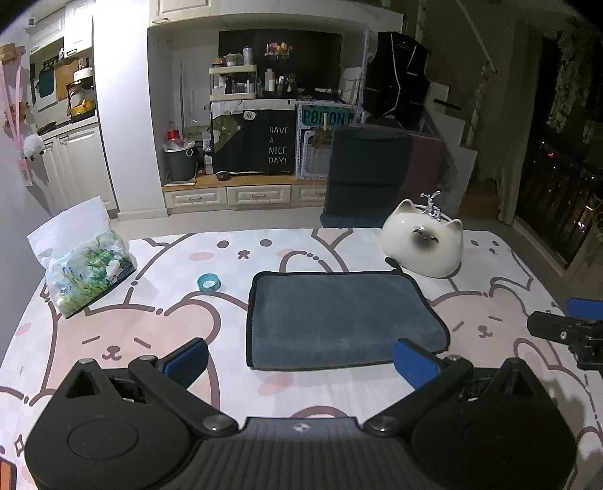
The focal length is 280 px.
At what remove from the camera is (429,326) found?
0.388 m

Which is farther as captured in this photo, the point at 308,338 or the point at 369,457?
the point at 308,338

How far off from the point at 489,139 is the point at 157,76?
3031mm

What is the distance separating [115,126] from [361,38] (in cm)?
179.4

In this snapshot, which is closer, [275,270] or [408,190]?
[275,270]

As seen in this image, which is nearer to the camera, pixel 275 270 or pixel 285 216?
pixel 275 270

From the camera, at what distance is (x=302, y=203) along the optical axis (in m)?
2.108

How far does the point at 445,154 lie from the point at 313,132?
3.634 feet

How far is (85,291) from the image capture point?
38.2 cm

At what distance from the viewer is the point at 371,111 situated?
1.639 m

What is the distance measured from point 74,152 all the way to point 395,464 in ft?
8.108

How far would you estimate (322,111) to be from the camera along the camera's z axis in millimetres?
1686

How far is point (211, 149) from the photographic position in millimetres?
1836

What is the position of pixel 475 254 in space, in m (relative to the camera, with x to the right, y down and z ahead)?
(0.425, -0.052, 0.587)

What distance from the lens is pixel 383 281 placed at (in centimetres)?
48.2

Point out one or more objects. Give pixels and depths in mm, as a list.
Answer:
- dark chair (367, 181): 1174 mm
- plastic bag (81, 264): 381 mm
- grey-blue towel (343, 318): 412 mm
- pink bunny-print tablecloth (132, 331): 375 mm
- white ceramic cat (424, 241): 478 mm
- small blue tape roll (208, 282): 454 mm

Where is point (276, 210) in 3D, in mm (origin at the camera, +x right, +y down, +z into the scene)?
(-183, -496, 2105)

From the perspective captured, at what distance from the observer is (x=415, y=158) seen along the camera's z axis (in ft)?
5.581
